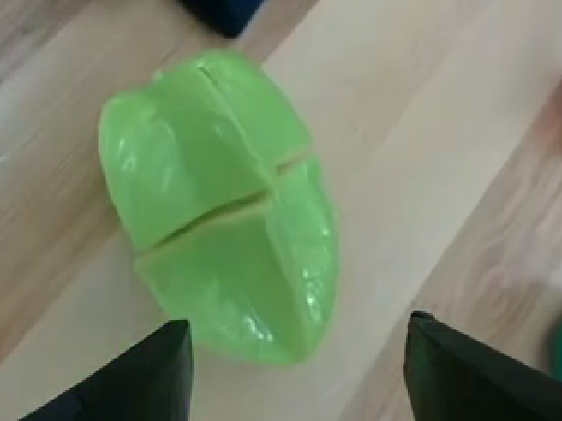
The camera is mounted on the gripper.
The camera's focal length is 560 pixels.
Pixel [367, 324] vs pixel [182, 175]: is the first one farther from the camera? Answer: yes
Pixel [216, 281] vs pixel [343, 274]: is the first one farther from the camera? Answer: no
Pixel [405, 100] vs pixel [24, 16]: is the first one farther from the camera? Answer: yes
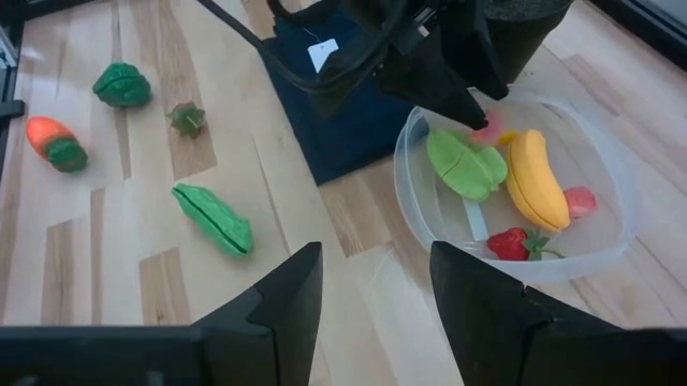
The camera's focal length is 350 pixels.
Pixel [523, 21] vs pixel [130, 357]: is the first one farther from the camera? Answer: yes
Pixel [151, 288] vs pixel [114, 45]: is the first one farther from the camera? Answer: no
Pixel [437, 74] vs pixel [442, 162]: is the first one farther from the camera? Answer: no
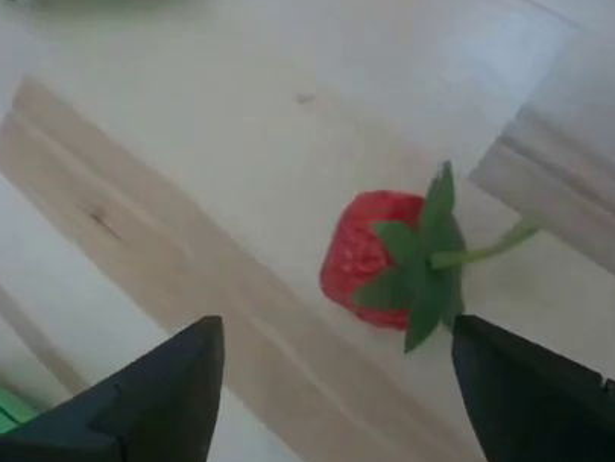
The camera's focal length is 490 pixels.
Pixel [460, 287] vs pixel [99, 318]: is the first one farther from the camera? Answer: no
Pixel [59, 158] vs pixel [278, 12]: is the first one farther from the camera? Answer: yes
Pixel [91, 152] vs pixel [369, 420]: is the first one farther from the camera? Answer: yes
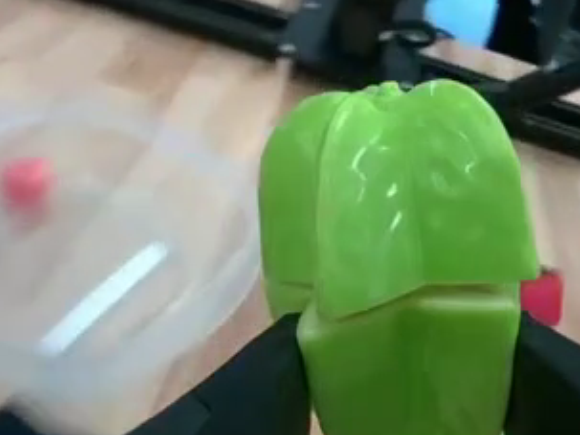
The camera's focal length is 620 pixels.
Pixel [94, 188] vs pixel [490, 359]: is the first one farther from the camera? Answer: yes
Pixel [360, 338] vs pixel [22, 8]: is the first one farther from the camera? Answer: no
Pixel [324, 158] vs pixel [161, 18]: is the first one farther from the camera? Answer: no
